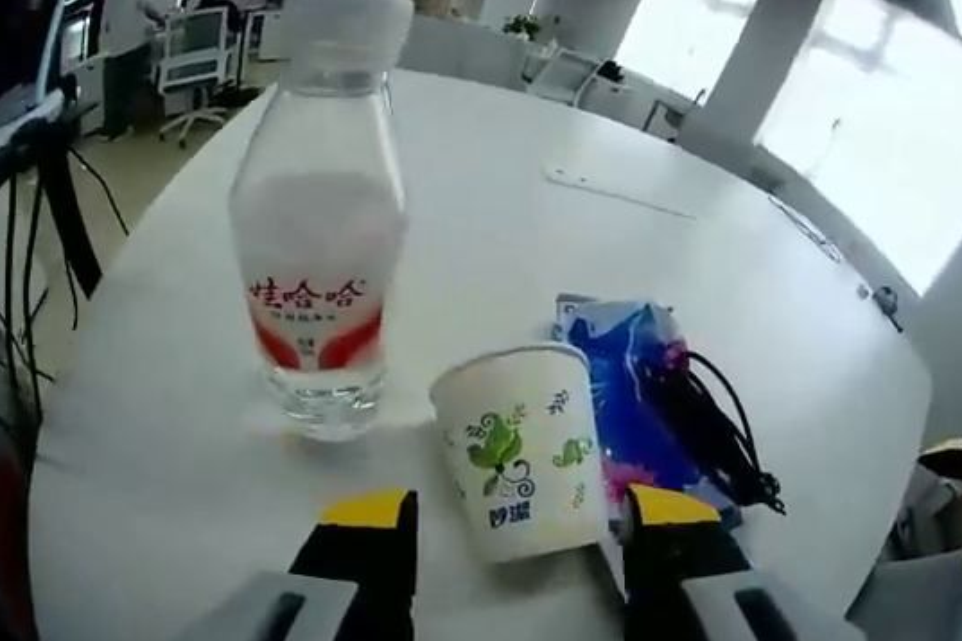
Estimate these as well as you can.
Q1. Could a parallel gripper set to 3 cm close around the paper cup at <517, 451>?
A1. no

Q2. Tell me the distance from the viewpoint to the blue packet at <627, 385>.
A2. 21 cm

